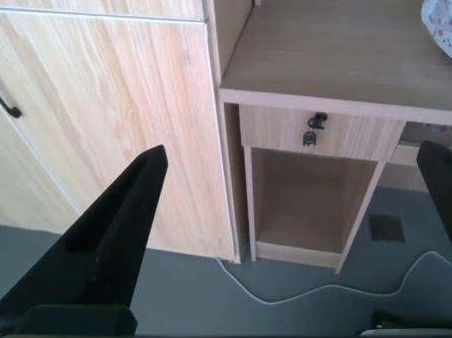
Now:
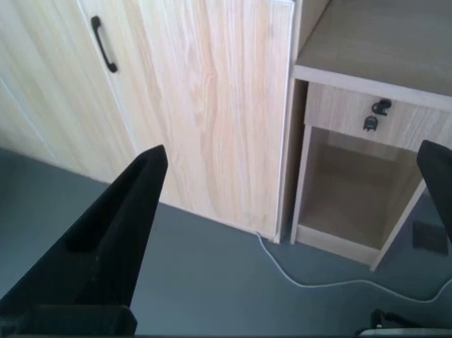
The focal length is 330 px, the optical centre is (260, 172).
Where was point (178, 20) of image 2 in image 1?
[80, 54]
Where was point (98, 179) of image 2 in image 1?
[30, 228]
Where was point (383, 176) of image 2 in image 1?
[332, 176]
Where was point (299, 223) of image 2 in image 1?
[257, 240]
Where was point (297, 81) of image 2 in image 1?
[226, 105]
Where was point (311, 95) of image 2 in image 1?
[244, 117]
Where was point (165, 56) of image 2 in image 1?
[74, 94]
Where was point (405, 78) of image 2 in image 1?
[336, 89]
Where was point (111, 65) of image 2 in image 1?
[13, 110]
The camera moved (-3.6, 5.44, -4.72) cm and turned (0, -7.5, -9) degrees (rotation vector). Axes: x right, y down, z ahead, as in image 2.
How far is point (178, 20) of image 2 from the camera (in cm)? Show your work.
Same point in image 1: (80, 54)
Lens distortion: small
Corrected for the turn = (80, 54) rotated by (0, 7.5, 9) degrees = (151, 39)
Parallax in x = 151 − 178 = -27 px
Pixels from centre = 151 − 260 = -109 px
Depth = (focal length × move right − pixels from centre × move ahead) ÷ parallax = (330 × (-3.6) − (-109) × (-4.72)) ÷ (-27) = (-1188 − 514.48) ÷ (-27) = -1702.48 ÷ (-27) = 63.1 cm
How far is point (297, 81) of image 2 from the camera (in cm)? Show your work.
Same point in image 1: (226, 105)
Lens distortion: small
Corrected for the turn = (226, 105) rotated by (0, 7.5, 9) degrees = (280, 104)
Parallax in y = 104 − 81 = 23 px
Pixels from centre = 104 − 172 = -68 px
Depth = (focal length × move down − pixels from centre × move ahead) ÷ parallax = (330 × 5.44 − (-68) × (-4.72)) ÷ 23 = (1795.2 − 320.96) ÷ 23 = 1474.24 ÷ 23 = 64.1 cm
